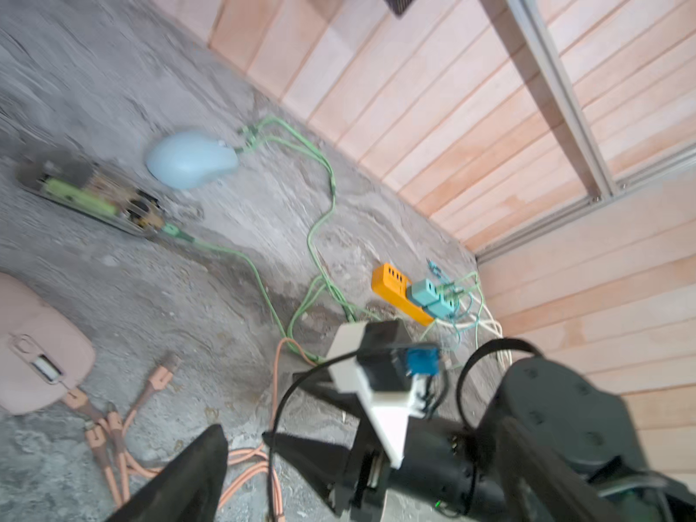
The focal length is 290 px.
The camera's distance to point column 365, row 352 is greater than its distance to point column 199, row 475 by 89 millimeters.
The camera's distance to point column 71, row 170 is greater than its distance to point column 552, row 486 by 219 millimeters.
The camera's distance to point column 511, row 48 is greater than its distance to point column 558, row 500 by 443 millimeters.
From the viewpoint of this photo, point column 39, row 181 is 269 millimeters away.
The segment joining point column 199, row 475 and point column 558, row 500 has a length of 86 millimeters.
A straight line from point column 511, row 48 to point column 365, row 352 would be 591 millimeters long.
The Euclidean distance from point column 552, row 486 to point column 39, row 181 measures 391 millimeters.
